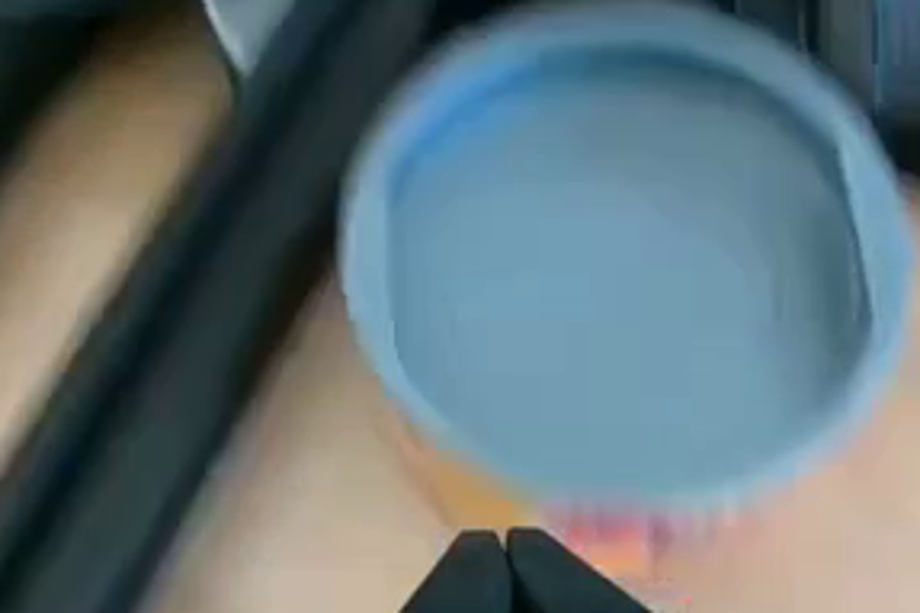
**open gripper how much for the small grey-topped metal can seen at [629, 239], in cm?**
Probably around 6.6 centimetres.

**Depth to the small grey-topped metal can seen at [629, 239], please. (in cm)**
Depth: 12.8 centimetres.

